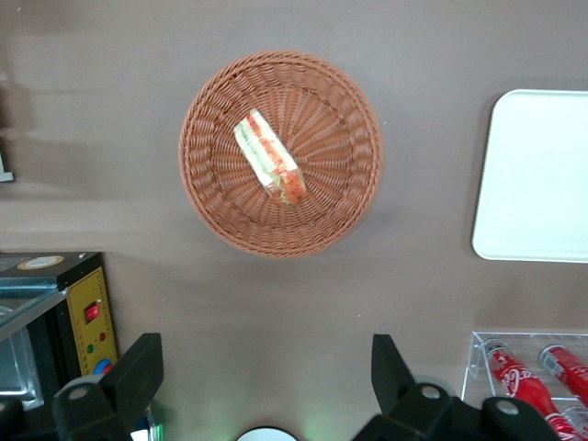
vertical error from the gripper axis to the basket at (317, 110), wrist view: up 16.0 cm
end effector approach offset of the basket at (317, 110): 40.5 cm
the basket at (317, 110) L-R distance from jaws: right 4.6 cm
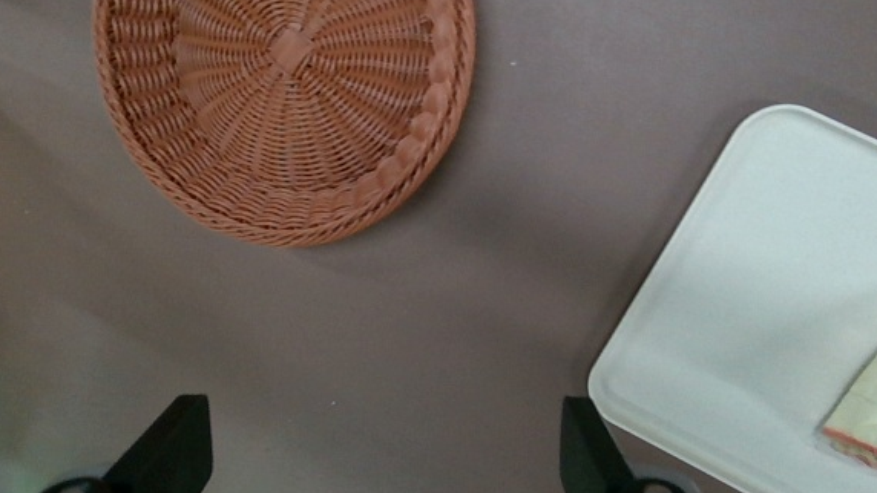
vertical error from the gripper axis to the basket at (285, 20), wrist view: up 14.9 cm
end effector approach offset of the basket at (285, 20): 32.2 cm
the basket at (285, 20) L-R distance from jaws: left 10.0 cm
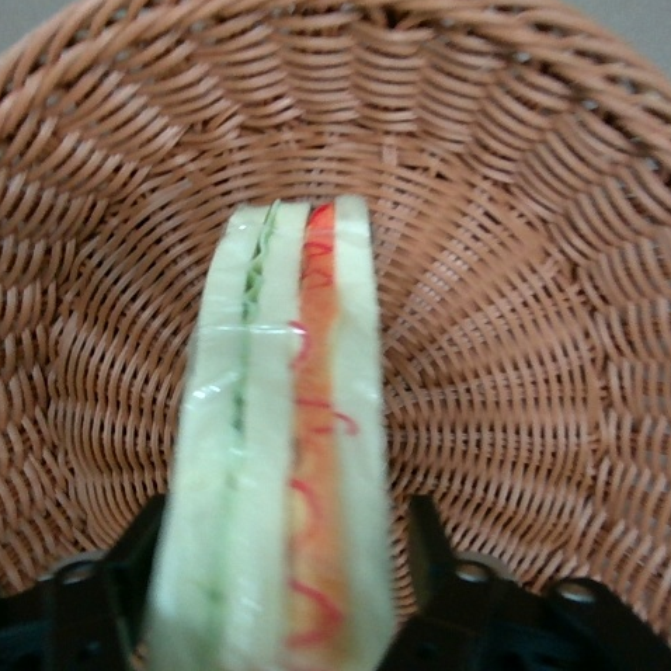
vertical error from the gripper axis to the basket at (577, 270), wrist view: up 7.2 cm
end effector approach offset of the basket at (577, 270): 4.5 cm
the basket at (577, 270) L-R distance from jaws: right 10.0 cm
